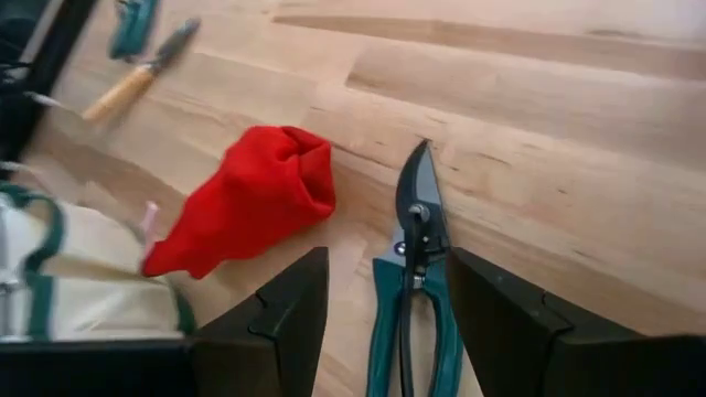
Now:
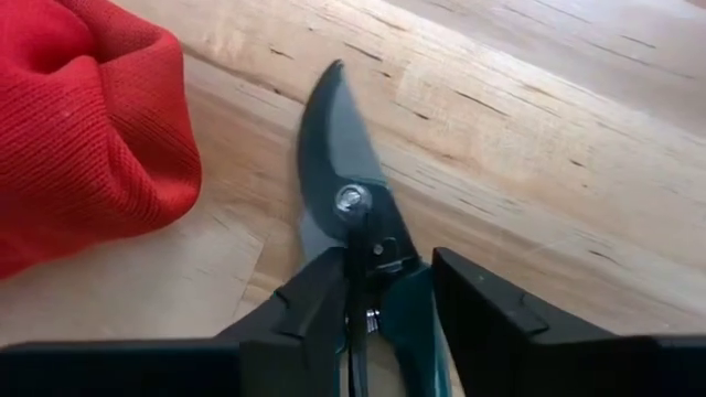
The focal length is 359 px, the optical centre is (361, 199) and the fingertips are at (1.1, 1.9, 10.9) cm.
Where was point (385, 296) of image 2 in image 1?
[429, 268]
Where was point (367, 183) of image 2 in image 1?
[430, 204]
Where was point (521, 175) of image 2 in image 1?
[519, 200]
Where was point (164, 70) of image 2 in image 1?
[322, 155]
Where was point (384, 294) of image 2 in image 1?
[428, 268]
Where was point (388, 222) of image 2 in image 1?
[436, 226]
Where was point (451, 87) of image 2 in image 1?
[474, 151]
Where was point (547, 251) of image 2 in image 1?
[538, 250]
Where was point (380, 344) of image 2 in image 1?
[421, 298]
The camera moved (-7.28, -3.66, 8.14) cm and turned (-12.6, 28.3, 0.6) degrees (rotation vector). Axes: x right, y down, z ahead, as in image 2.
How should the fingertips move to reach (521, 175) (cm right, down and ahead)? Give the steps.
In image 1: (519, 200)
Lens distortion: small
With the camera's turn undone = (519, 200) rotated by (12.6, -28.3, -0.6) degrees = (333, 121)
Parallax in x = 333 − 521 = -188 px
Pixels from centre = 333 − 361 = -28 px
Depth = (focal length × move right − pixels from centre × move ahead) ÷ parallax = (359 × (-7.28) − (-28) × 8.14) ÷ (-188) = (-2613.52 − (-227.92)) ÷ (-188) = -2385.6 ÷ (-188) = 12.7 cm
Right of the camera = (x − centre x) × depth ÷ focal length = (521 − 361) × 12.7 ÷ 359 = 5.7 cm
Down from the camera = (y − centre y) × depth ÷ focal length = (175 − 199) × 12.7 ÷ 359 = -0.8 cm
Offset = (right, down, depth) − fingertips = (5.7, -0.8, 12.7) − (1.1, 1.9, 10.9) = (4.6, -2.7, 1.8) cm
Is that point where the fingertips would close? no
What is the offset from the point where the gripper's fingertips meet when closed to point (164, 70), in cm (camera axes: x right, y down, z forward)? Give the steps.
In image 1: (322, 155)
Lens distortion: small
With the camera's turn undone = (322, 155) rotated by (12.6, -28.3, -0.6) degrees = (103, 52)
Parallax in x = 103 − 164 = -61 px
Pixels from centre = 103 − 361 = -258 px
Depth = (focal length × move right − pixels from centre × move ahead) ÷ parallax = (359 × (-7.28) − (-258) × 8.14) ÷ (-61) = (-2613.52 − (-2100.12)) ÷ (-61) = -513.4 ÷ (-61) = 8.4 cm
Right of the camera = (x − centre x) × depth ÷ focal length = (164 − 361) × 8.4 ÷ 359 = -4.6 cm
Down from the camera = (y − centre y) × depth ÷ focal length = (70 − 199) × 8.4 ÷ 359 = -3.0 cm
Offset = (right, down, depth) − fingertips = (-4.6, -3.0, 8.4) − (1.1, 1.9, 10.9) = (-5.7, -4.9, -2.5) cm
Is that point where the fingertips would close? no
